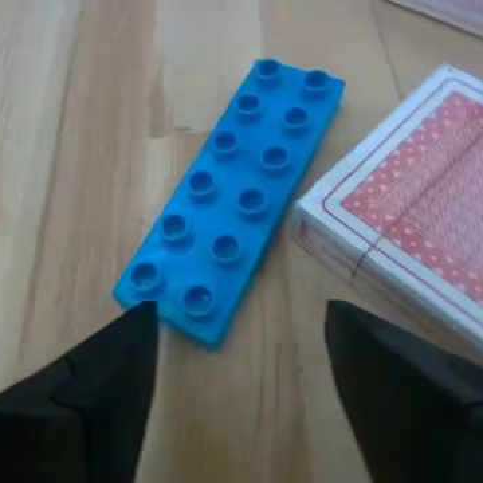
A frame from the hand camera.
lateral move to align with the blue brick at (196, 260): left by 14 mm
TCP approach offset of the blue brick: 11 mm
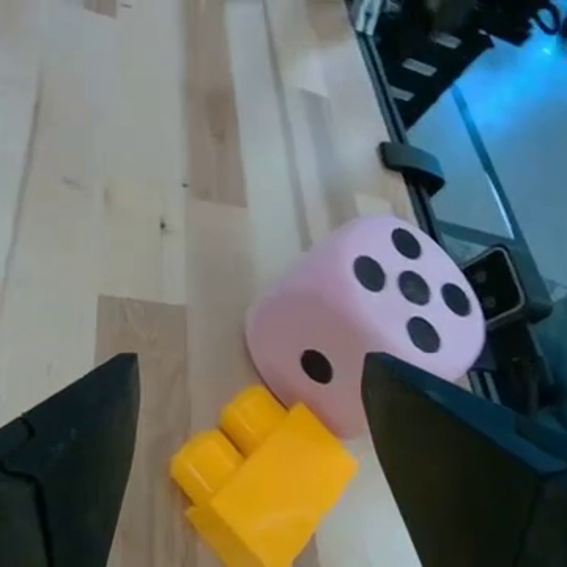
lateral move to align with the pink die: right by 55 mm
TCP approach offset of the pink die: 97 mm
